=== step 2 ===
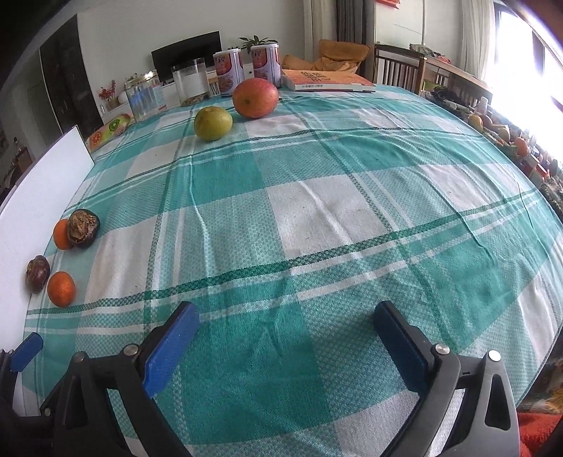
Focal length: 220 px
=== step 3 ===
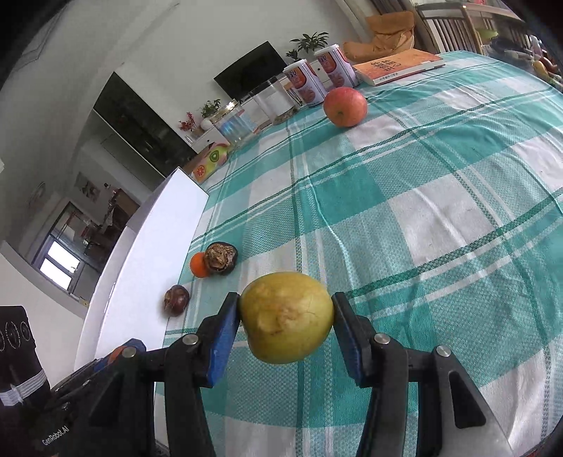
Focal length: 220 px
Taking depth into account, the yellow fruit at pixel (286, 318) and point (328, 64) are 52.8 cm apart.
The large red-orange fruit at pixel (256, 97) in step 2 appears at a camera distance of 25.7 cm.
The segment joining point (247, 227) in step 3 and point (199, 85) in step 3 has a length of 303.0 cm.
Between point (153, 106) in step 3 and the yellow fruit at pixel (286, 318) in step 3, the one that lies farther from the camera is point (153, 106) in step 3.
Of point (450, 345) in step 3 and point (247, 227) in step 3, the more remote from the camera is point (247, 227) in step 3.
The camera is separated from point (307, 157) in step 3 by 31.5 cm.
